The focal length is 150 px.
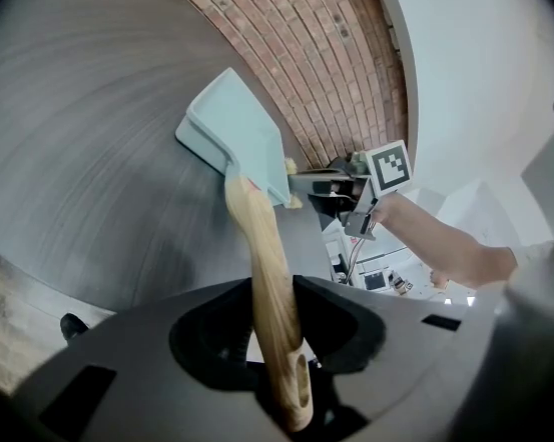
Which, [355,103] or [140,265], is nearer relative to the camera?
[140,265]

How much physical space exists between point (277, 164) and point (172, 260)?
0.18 metres

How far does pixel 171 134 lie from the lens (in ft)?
0.32

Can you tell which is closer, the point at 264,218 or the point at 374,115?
the point at 264,218

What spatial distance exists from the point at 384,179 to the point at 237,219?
0.20 metres

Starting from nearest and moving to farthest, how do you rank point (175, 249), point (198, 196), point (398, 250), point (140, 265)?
point (140, 265), point (175, 249), point (198, 196), point (398, 250)

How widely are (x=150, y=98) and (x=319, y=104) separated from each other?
0.77 m

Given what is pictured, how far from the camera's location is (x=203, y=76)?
156 mm

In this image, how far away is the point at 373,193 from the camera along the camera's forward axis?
19.0 centimetres

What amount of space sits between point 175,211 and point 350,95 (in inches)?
34.30

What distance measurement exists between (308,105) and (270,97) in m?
0.18

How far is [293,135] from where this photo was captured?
2.278ft

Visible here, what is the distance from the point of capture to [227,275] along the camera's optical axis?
121mm

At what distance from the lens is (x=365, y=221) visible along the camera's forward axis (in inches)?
9.26

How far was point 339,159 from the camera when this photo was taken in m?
0.74

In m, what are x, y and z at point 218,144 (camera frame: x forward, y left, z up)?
(0.112, 0.049, 0.064)

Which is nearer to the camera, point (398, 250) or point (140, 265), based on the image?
point (140, 265)

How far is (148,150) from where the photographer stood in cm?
7.8

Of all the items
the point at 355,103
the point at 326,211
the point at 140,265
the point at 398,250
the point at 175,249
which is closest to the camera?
the point at 140,265

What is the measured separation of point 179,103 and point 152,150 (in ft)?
0.25

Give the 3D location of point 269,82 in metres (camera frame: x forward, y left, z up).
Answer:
(0.502, 0.025, 0.602)

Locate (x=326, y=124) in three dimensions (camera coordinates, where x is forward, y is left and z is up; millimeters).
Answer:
(690, -267, 507)

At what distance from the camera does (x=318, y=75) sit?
48.1 centimetres
